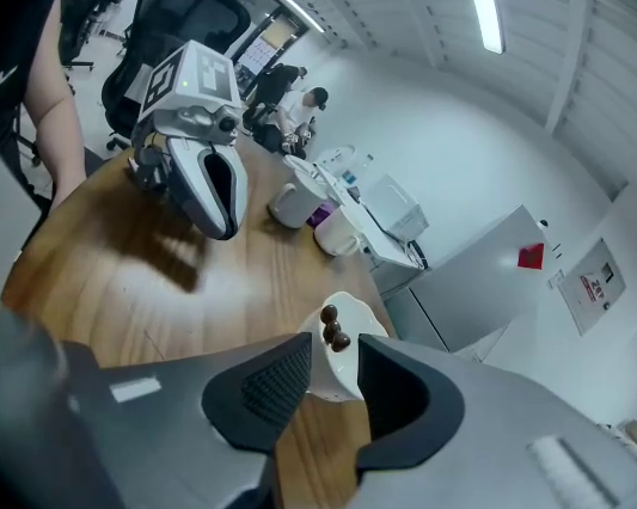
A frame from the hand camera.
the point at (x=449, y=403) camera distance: 0.036 meters
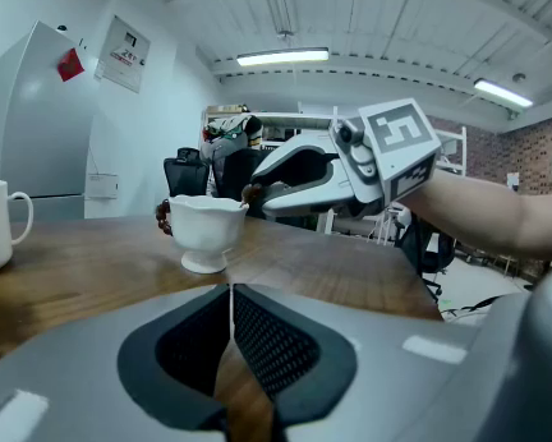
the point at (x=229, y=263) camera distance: 0.307 meters
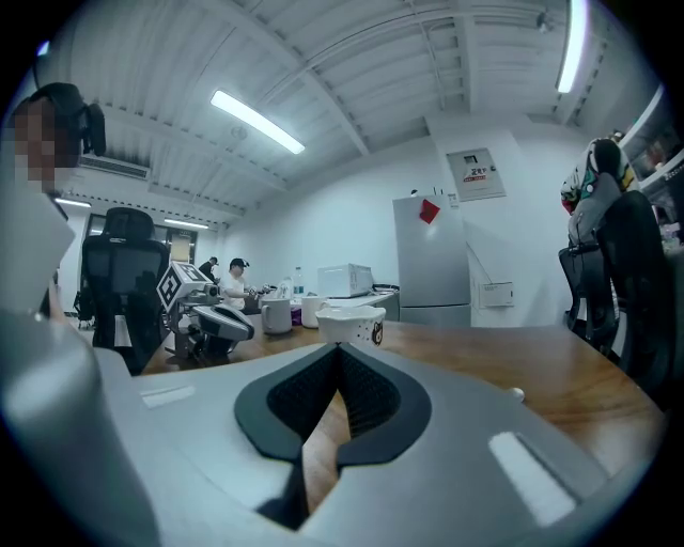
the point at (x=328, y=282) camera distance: 1.186 meters
